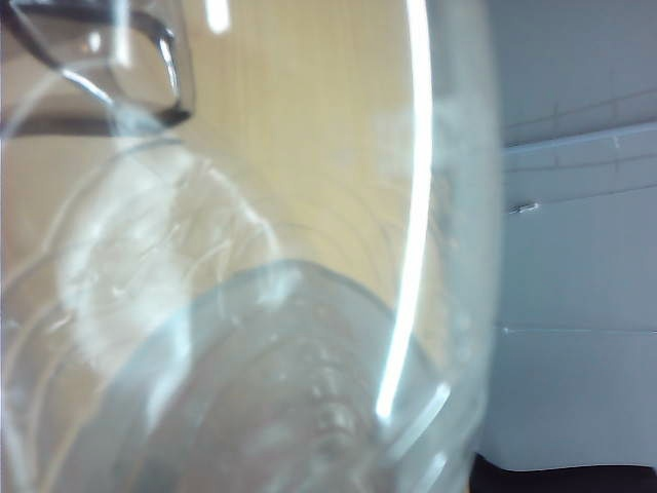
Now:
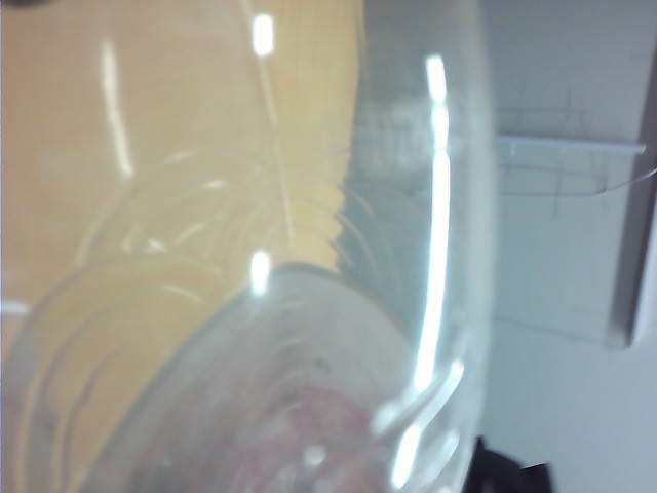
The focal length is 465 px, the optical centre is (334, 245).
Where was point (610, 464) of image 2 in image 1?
out of view
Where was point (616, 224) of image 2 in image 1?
out of view
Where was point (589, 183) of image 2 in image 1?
out of view
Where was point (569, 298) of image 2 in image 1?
out of view
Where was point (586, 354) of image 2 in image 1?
out of view
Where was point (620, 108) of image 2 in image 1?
out of view
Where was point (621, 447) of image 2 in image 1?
out of view
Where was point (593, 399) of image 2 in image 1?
out of view
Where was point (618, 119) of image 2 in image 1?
out of view
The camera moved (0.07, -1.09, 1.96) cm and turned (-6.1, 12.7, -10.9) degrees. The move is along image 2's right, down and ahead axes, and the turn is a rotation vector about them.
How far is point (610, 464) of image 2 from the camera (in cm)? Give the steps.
In image 1: out of view, so can't triangulate
Depth ~ 153.7 cm
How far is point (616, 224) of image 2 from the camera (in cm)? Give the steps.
In image 1: out of view, so can't triangulate
Depth ~ 145.0 cm
